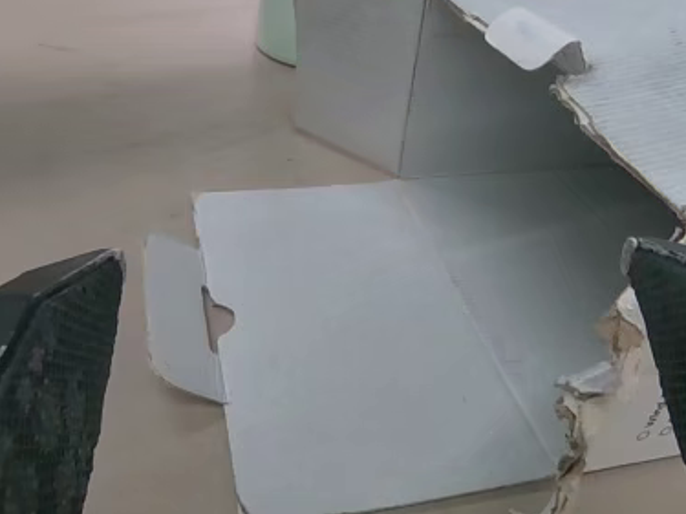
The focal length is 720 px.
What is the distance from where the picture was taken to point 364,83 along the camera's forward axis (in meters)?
0.292

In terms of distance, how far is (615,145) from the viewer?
0.164 metres

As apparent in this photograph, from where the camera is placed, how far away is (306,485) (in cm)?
18.3

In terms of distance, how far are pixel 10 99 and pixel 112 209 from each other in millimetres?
106

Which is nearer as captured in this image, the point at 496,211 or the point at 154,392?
the point at 154,392

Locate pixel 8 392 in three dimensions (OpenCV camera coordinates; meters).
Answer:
(-0.030, 0.012, 0.064)

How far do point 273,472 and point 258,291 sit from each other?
2.68 inches

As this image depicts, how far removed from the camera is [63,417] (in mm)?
77

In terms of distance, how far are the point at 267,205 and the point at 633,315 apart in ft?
0.577

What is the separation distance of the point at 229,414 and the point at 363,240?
91mm

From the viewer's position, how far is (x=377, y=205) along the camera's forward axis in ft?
0.927

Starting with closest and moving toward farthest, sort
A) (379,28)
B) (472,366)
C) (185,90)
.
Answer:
(472,366) < (379,28) < (185,90)

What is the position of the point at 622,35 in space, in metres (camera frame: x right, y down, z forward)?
(0.085, -0.067, 0.217)

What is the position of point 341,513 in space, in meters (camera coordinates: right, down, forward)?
(-0.001, 0.062, 0.178)

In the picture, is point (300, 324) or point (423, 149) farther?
point (423, 149)

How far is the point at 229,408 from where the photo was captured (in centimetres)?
19.8

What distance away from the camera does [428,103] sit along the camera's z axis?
283mm

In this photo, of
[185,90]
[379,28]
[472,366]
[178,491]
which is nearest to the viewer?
[178,491]

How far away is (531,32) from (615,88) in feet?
0.102

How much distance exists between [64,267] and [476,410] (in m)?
0.147

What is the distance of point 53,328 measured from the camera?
0.075m

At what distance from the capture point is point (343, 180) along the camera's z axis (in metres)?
0.296

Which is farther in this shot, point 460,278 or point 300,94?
point 300,94
